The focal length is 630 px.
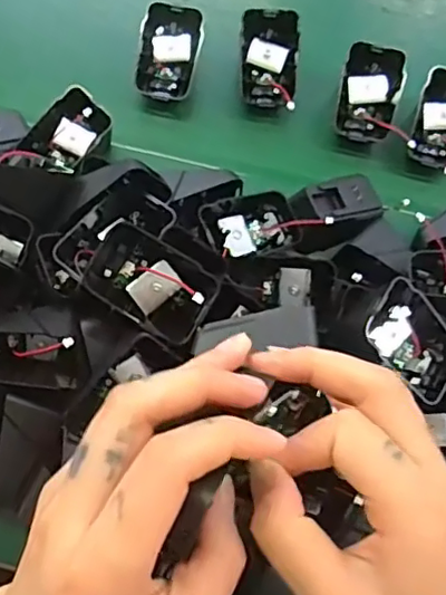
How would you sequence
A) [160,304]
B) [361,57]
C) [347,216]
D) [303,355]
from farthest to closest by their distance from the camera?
[361,57], [347,216], [160,304], [303,355]

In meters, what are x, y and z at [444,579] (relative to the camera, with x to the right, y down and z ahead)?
(0.073, 0.094, 0.217)

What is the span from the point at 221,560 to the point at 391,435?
0.250 feet

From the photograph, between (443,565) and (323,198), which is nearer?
(443,565)

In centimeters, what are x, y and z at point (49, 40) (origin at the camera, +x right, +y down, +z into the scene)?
(-14.1, -20.8, 50.4)

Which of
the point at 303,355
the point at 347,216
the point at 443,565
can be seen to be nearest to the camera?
the point at 443,565

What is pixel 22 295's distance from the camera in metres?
0.370

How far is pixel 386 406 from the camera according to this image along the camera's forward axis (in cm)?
23.9

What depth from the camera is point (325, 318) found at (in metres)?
0.374

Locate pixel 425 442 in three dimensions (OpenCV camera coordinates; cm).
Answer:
(7.2, 5.2, 23.3)

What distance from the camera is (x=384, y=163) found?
50.1cm

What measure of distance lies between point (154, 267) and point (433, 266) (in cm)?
18.4

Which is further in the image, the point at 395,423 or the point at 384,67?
the point at 384,67

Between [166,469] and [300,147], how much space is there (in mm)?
359

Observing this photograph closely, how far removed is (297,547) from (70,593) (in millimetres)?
79

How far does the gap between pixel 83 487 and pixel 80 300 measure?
0.180 m

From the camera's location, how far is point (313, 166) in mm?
499

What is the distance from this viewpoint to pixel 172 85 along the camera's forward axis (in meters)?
0.483

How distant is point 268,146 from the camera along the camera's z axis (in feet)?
1.650

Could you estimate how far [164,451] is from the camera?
0.200 m

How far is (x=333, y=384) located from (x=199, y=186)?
0.704 ft

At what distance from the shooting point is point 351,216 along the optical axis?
17.12 inches
